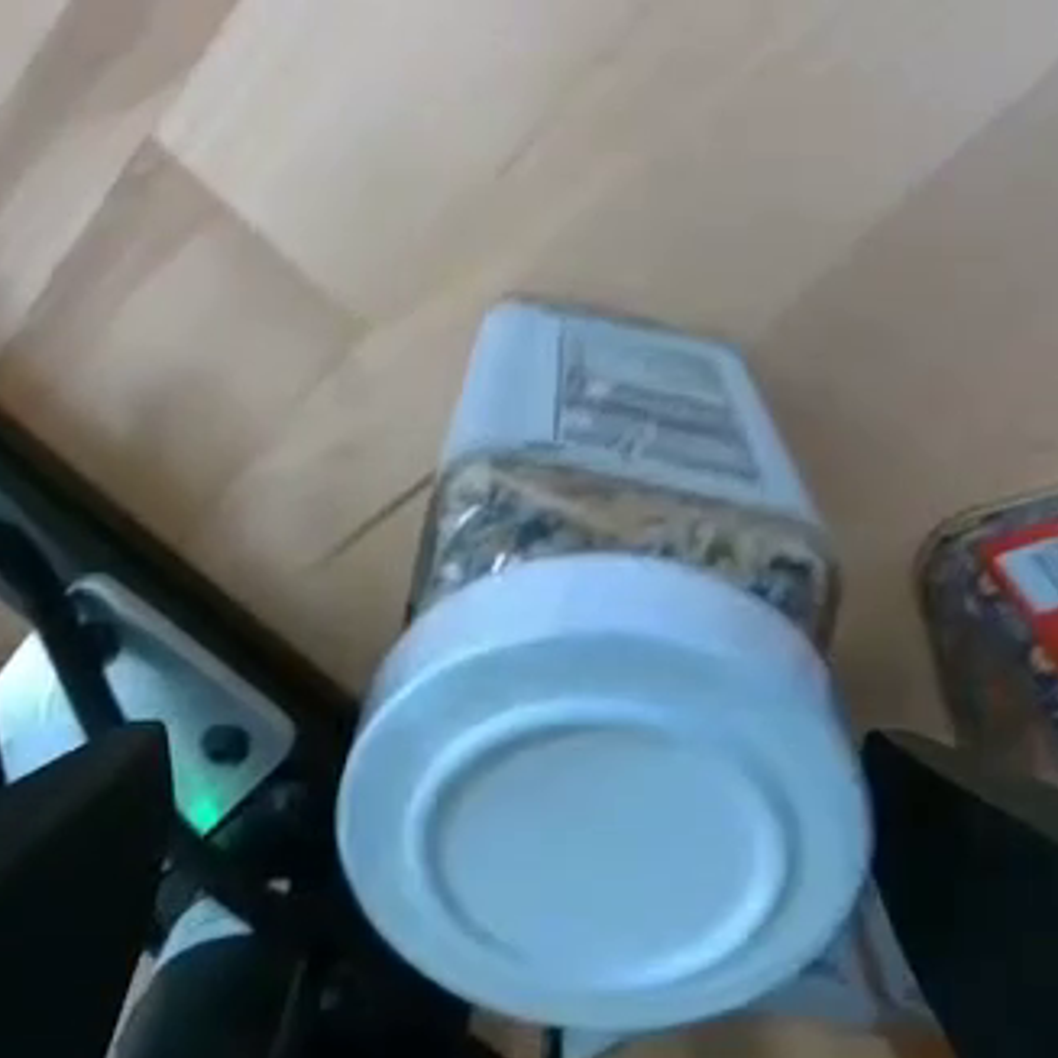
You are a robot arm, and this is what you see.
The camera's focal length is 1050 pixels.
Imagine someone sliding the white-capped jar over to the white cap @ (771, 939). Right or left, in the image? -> right
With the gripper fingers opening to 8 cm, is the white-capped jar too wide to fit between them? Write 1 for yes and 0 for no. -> 0
